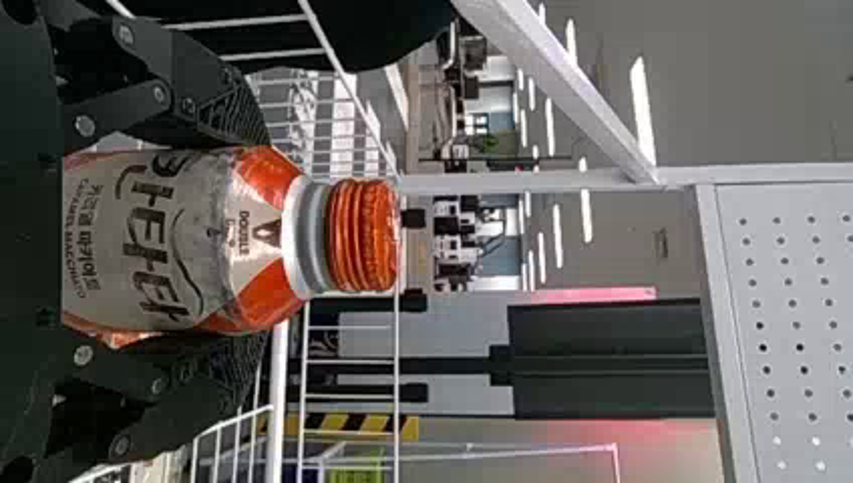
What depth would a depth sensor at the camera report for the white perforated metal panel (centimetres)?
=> 32.9
